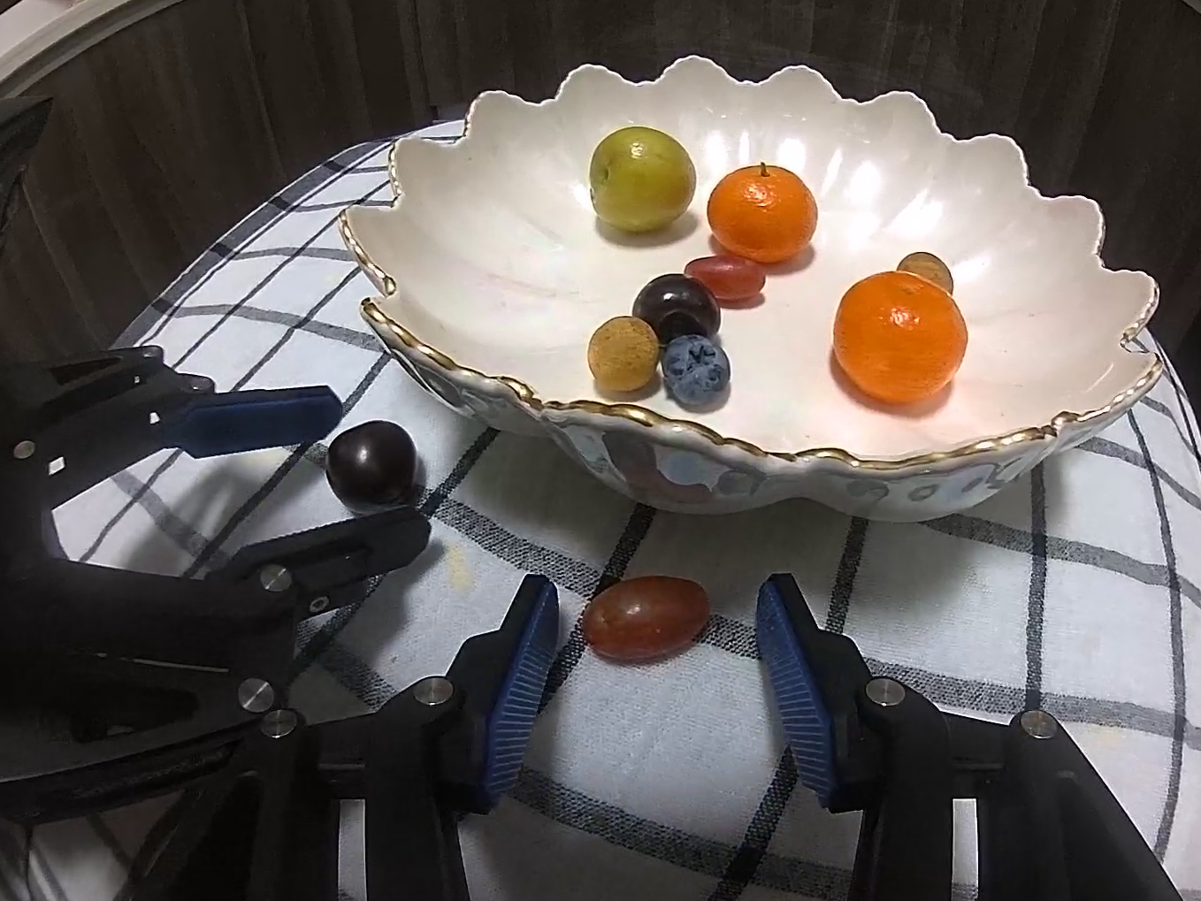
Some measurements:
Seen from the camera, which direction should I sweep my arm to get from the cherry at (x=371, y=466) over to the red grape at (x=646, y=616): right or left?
Right.

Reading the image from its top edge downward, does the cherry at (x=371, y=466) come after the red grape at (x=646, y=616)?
No.

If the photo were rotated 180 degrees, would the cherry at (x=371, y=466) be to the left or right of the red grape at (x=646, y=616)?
Right.

